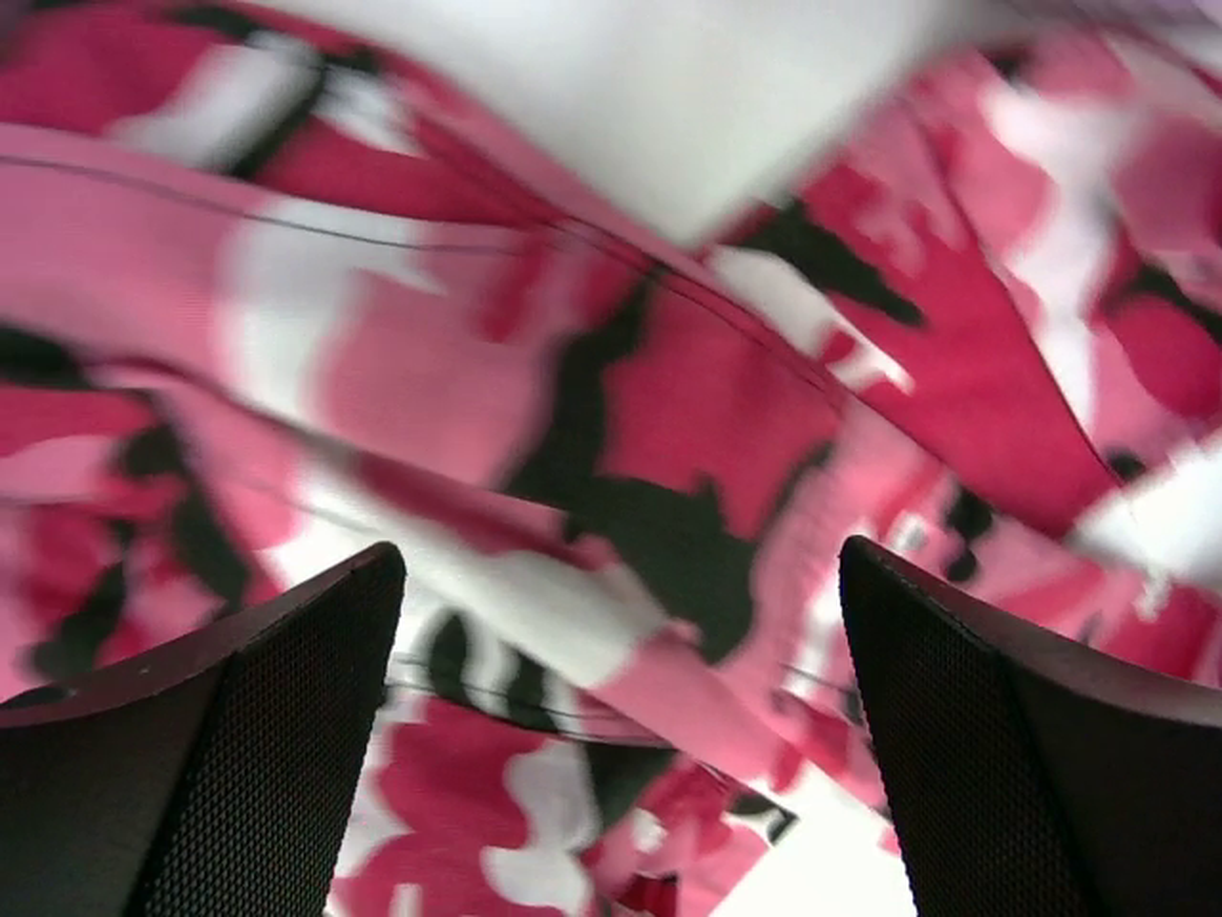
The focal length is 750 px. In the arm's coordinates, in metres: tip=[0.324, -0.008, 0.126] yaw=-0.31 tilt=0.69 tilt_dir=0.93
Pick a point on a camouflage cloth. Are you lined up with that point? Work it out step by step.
Camouflage cloth: at (631, 400)
Going straight down, the gripper lands at: (562, 484)
Gap right in the picture ≈ 0.022 m
Gap up in the picture ≈ 0.021 m
Picture right, in the arm's axes = (cos(yaw), sin(yaw)) = (cos(-0.31), sin(-0.31)) = (0.952, -0.305)
Picture up, in the arm's axes = (-sin(yaw), cos(yaw)) = (0.305, 0.952)
Move = gap right * picture right + gap up * picture up = 0.022 * (0.952, -0.305) + 0.021 * (0.305, 0.952) = (0.027, 0.013) m
Target = tip + move = (0.324, -0.008) + (0.027, 0.013) = (0.351, 0.005) m
Distance to move = sqrt(0.027^2 + 0.013^2) = 0.030 m
Lined up (within 0.02 m)? 0.030 >= 0.02, so no
